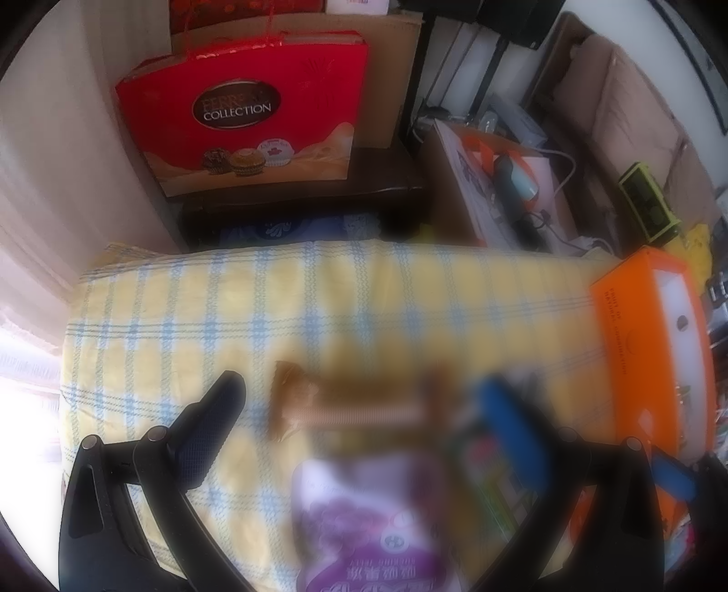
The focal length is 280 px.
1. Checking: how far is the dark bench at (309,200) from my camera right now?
419mm
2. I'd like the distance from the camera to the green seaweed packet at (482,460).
115mm
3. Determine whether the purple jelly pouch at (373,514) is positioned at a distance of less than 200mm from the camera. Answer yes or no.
Yes
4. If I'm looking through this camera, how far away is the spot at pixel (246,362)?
134mm
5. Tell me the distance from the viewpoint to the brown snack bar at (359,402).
115mm
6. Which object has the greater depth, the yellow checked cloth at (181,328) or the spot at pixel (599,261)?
The spot at pixel (599,261)
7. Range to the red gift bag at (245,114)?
282mm
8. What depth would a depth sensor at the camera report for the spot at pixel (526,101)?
622mm
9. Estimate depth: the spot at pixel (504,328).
163mm
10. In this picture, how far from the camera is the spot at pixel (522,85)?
606mm
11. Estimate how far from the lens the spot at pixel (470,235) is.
386mm
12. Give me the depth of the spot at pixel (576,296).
186mm
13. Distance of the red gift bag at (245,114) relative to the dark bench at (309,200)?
173mm
